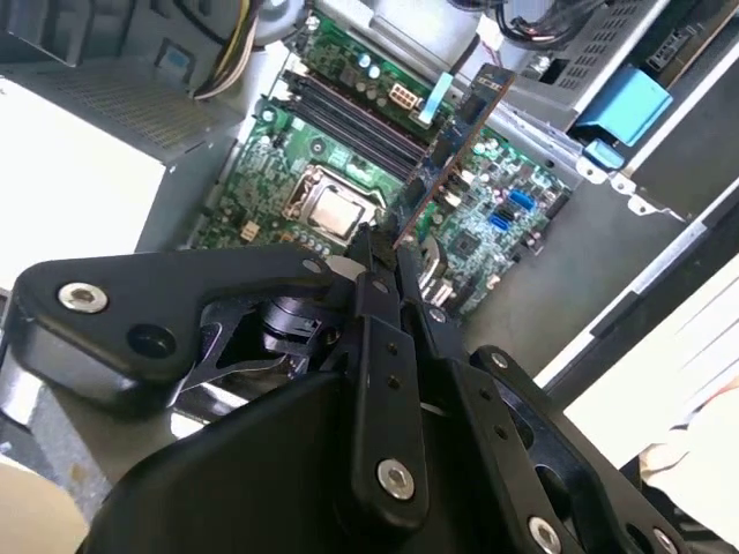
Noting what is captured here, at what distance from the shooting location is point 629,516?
3.18 inches

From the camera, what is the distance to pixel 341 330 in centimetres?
11.3

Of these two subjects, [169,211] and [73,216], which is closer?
[73,216]

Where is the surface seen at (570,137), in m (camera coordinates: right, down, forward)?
(0.100, -0.068, 0.224)

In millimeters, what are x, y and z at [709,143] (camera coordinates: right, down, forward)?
(196, -76, 259)

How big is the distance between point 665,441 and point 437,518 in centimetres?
94.5

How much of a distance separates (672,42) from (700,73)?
0.021m

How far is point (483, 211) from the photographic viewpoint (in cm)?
37.7

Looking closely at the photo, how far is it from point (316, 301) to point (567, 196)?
0.323 metres

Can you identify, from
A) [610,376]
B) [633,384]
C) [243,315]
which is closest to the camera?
[243,315]

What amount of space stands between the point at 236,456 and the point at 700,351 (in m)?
0.550

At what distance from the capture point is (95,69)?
0.894 ft

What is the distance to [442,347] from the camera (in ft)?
0.361

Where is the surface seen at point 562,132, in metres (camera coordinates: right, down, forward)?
(0.096, -0.071, 0.224)

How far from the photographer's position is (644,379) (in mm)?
487

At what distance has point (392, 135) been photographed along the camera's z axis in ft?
1.117

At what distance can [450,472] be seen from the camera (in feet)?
0.254

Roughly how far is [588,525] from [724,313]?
47.7cm

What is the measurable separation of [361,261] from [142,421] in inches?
3.40

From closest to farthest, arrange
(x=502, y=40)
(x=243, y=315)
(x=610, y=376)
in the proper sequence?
(x=243, y=315)
(x=610, y=376)
(x=502, y=40)

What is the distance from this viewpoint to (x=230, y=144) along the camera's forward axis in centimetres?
35.4

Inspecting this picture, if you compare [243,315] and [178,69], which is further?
[178,69]
